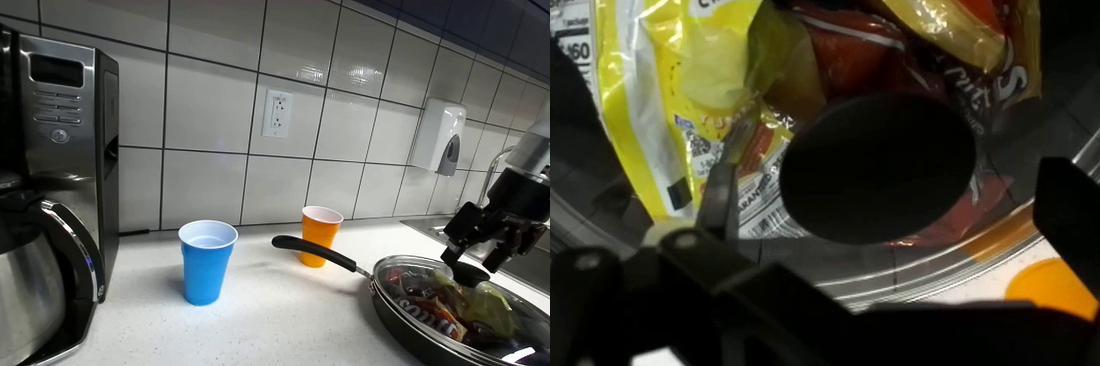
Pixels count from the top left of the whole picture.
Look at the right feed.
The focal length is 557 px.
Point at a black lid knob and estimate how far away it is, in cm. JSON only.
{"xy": [876, 168], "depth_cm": 17.0}
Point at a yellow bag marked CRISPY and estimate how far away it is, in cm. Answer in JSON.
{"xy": [718, 35], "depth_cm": 17.9}
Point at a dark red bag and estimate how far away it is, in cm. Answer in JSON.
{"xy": [855, 52], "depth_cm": 20.7}
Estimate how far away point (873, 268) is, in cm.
26.0
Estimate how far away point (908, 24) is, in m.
0.206
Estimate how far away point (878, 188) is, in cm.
17.2
